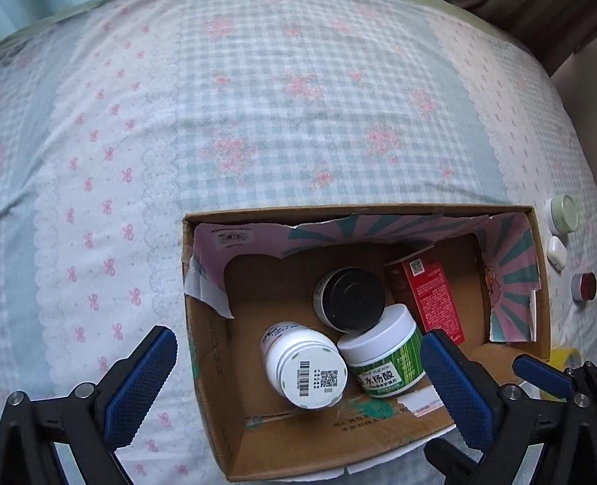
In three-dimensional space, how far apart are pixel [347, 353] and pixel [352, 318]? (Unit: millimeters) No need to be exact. about 28 mm
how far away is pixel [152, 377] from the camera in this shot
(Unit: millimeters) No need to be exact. about 87 mm
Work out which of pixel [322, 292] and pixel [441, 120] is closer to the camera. pixel [322, 292]
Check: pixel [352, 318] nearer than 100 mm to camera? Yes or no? no
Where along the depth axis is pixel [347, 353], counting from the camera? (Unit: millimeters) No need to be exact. about 213 mm
